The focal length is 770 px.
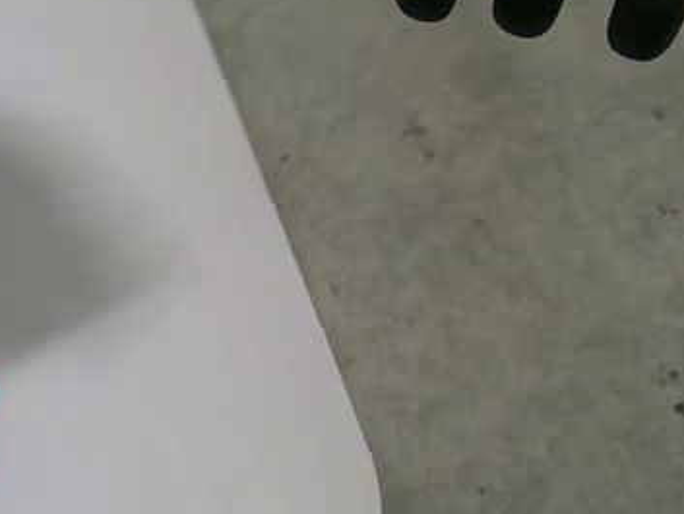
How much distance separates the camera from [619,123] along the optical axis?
48.3cm

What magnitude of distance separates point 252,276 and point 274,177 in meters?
0.116

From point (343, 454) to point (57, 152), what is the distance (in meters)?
0.290

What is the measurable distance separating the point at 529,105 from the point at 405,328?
0.166 m

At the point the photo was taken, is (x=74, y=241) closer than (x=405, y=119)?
Yes

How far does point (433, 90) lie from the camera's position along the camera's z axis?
0.496 meters

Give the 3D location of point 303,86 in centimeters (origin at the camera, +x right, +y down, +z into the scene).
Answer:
(-2.6, -11.2, 50.8)

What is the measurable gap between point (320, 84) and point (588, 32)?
166mm

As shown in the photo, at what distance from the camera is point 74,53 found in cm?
30.5

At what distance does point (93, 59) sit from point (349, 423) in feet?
1.001

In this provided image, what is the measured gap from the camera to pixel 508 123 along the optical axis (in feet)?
1.617

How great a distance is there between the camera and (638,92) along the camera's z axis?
0.477m

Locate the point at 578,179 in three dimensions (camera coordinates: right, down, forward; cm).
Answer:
(14.7, -4.8, 49.3)

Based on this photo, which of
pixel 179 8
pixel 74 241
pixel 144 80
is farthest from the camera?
pixel 179 8

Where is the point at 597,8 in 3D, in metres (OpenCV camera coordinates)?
(0.152, -0.148, 0.472)

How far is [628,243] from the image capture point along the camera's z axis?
496 mm

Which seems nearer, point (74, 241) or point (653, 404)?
point (74, 241)

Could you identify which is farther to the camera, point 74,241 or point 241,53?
point 241,53

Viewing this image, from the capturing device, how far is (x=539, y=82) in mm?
485

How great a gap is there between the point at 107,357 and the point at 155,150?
0.427 feet

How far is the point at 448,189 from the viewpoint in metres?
0.507

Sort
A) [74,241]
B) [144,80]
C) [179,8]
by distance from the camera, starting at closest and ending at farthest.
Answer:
[74,241] < [144,80] < [179,8]

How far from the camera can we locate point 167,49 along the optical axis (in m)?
0.417
